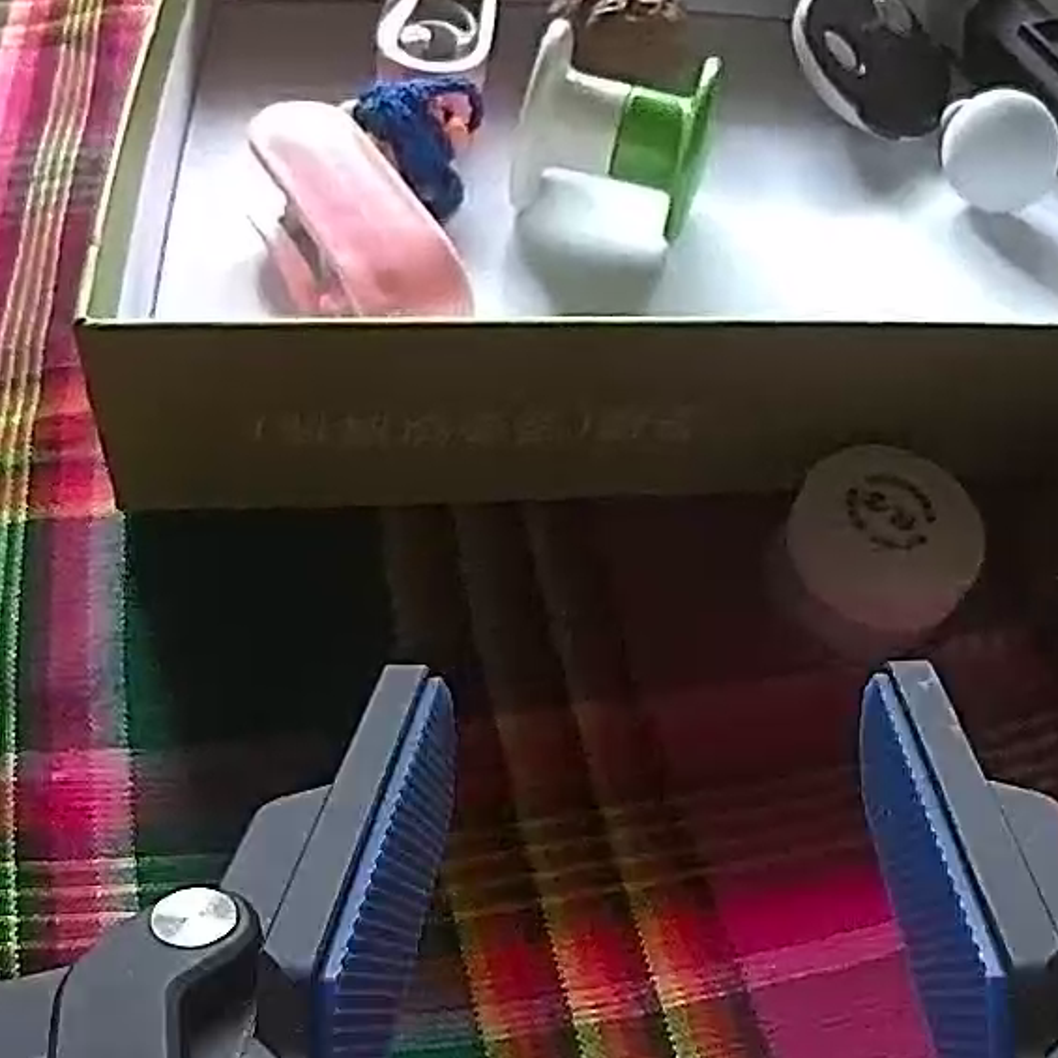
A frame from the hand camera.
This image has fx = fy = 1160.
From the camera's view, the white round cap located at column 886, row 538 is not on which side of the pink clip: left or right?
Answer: left
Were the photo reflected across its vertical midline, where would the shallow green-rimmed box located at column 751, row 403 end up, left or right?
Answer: left
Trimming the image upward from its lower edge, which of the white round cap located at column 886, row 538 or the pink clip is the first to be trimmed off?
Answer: the white round cap
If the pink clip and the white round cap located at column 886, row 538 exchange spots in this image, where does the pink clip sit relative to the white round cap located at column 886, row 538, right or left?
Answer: right
